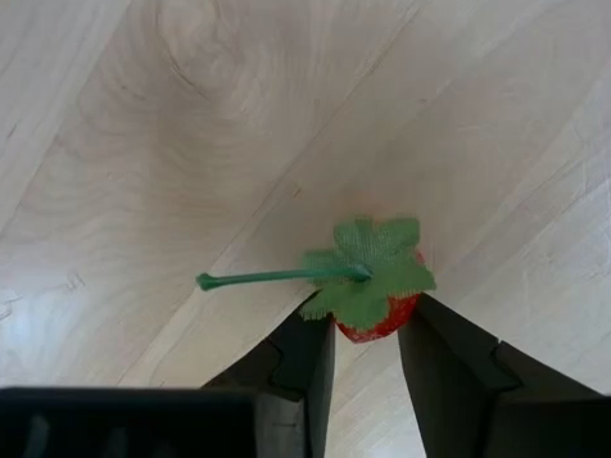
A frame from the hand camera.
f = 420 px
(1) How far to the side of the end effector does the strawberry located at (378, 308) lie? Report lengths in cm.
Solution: right: 0.4 centimetres
